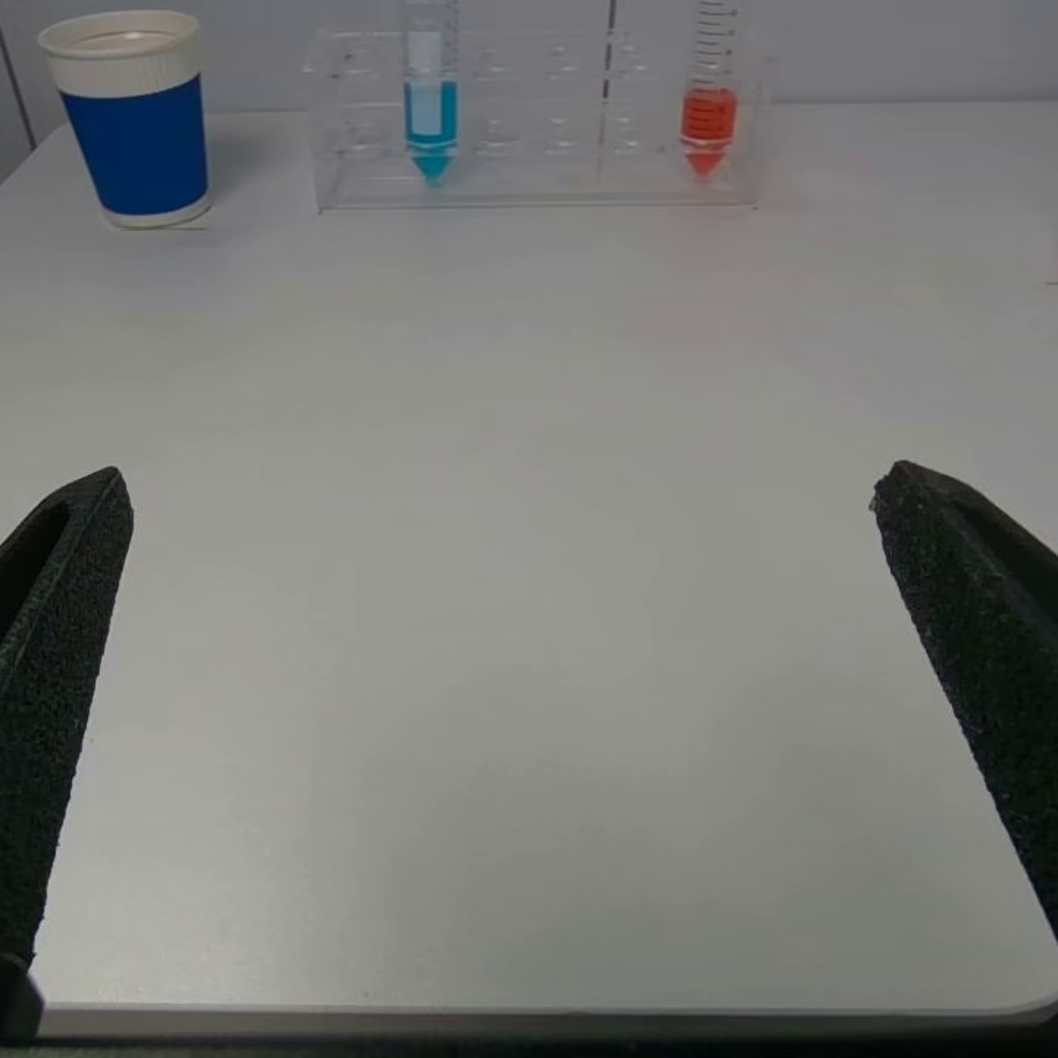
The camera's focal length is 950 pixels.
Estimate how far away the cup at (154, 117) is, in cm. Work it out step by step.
Real span ≈ 6.4 cm
Endpoints: (73, 123), (202, 115)
Span in pixels = √((202 - 73)² + (123 - 115)²) = 129 px
Distance from the camera = focal length × real span / span in pixels = 950 × 6.4 / 129 = 47.1 cm
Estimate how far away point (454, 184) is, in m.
0.53
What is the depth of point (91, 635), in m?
0.10
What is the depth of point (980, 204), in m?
0.51
